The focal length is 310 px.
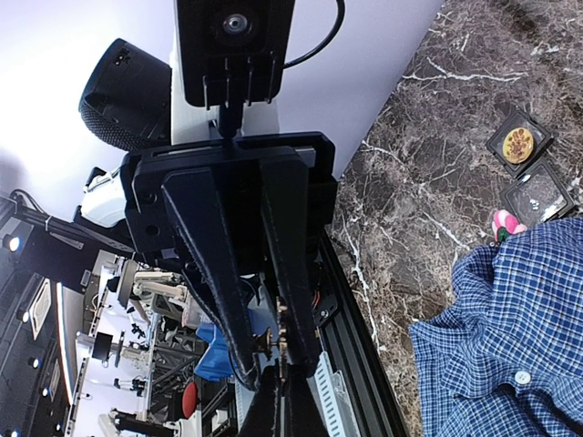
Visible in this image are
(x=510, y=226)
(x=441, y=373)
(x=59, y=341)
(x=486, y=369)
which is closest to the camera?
(x=486, y=369)

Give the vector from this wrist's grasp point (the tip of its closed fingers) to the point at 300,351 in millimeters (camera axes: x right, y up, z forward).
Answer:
(5, 12, -6)

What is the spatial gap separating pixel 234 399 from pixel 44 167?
0.785m

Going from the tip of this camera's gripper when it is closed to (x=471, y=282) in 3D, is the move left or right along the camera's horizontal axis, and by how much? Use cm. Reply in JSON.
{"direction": "right", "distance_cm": 15.0}

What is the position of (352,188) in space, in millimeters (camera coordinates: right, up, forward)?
(138, 62, 611)

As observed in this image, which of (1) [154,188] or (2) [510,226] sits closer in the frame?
(1) [154,188]

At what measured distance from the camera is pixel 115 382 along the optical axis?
297.4cm

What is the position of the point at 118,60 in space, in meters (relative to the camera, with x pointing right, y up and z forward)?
(-0.098, 0.094, 0.152)

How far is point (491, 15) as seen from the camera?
0.351m

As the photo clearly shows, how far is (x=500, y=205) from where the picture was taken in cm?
30.0

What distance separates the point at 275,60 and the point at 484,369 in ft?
0.727

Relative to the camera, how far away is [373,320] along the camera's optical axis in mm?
438

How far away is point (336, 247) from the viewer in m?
0.596

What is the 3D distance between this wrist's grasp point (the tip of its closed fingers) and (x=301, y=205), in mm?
61

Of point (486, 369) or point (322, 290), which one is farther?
point (322, 290)

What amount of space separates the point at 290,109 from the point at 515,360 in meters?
0.554

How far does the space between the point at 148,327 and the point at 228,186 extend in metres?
3.951

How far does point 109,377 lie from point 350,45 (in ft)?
12.885

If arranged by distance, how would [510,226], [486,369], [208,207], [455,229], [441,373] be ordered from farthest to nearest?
[455,229]
[441,373]
[510,226]
[486,369]
[208,207]

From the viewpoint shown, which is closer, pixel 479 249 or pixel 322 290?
pixel 479 249

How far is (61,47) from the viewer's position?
0.442 metres

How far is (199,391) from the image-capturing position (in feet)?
8.111

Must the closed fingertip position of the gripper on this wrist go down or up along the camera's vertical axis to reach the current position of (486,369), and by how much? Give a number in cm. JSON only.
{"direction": "down", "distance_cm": 5.1}

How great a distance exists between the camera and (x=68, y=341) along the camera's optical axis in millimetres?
4327

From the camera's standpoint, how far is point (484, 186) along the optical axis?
1.074 ft

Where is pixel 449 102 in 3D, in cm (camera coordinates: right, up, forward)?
(25.9, 18.1, 41.6)

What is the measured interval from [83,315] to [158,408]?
2.938 metres
